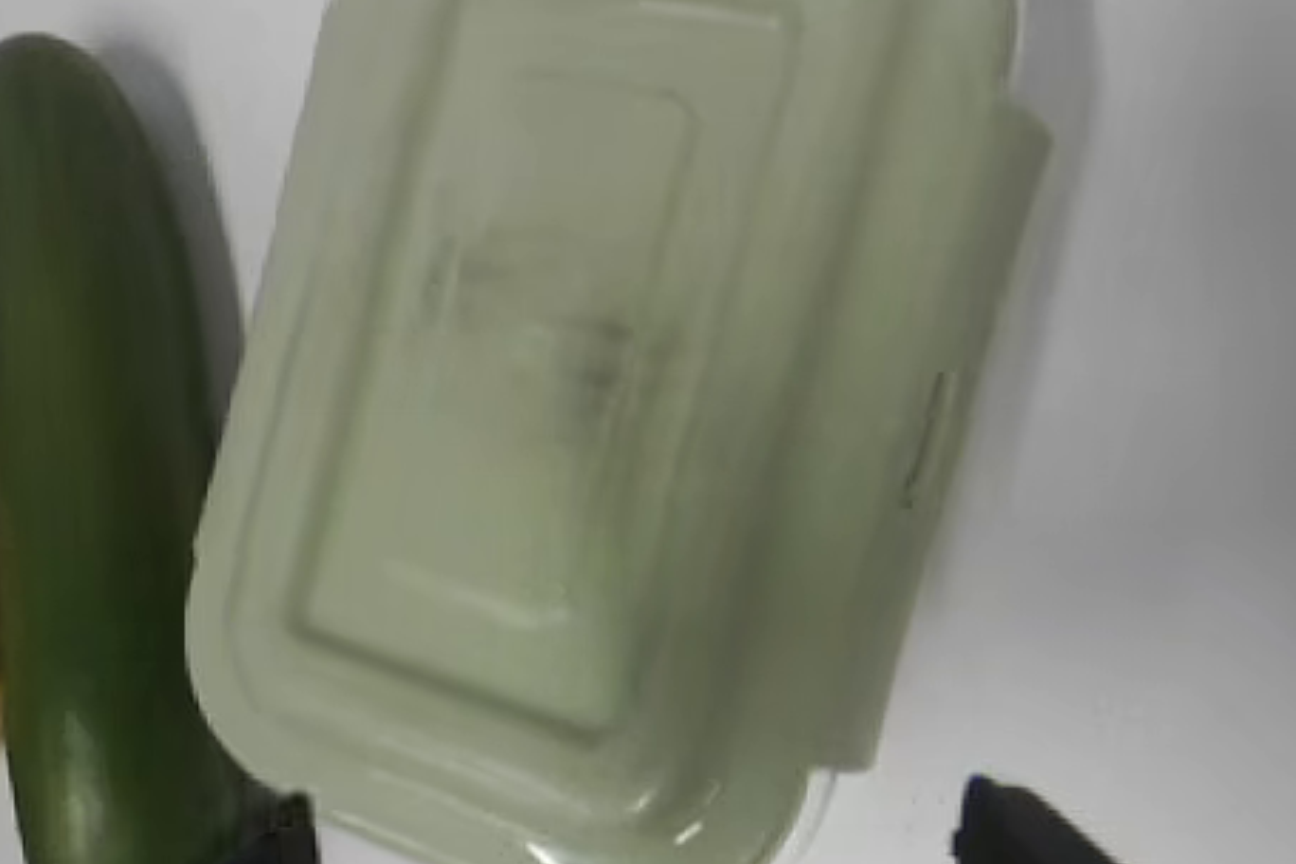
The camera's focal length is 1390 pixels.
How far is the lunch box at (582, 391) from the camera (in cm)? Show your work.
Real size ≈ 10.7 cm
Opposite edges: (257, 311), (952, 482)
Size in pixels = √((952 - 257)² + (482 - 311)²) = 716 px
Depth = focal length × real size / size in pixels = 1390 × 10.7 / 716 = 20.8 cm
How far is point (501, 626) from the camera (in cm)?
19.2
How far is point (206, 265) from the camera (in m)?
0.29
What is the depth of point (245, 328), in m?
0.29
